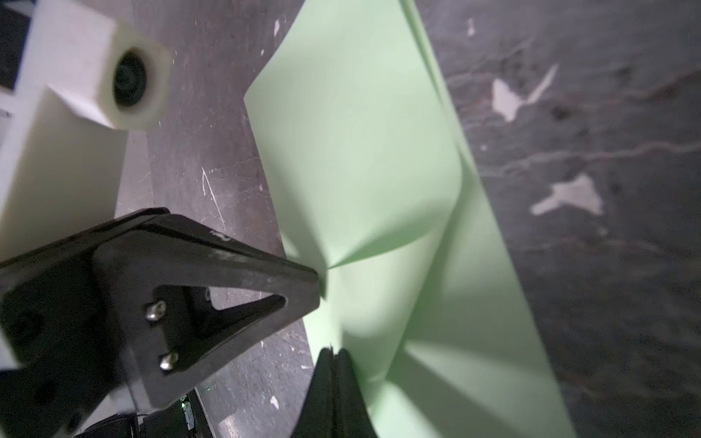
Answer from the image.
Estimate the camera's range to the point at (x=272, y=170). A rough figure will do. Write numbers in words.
fourteen centimetres

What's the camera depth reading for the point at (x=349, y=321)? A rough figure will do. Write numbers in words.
ten centimetres

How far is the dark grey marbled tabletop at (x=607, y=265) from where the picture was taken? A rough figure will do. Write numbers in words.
five centimetres

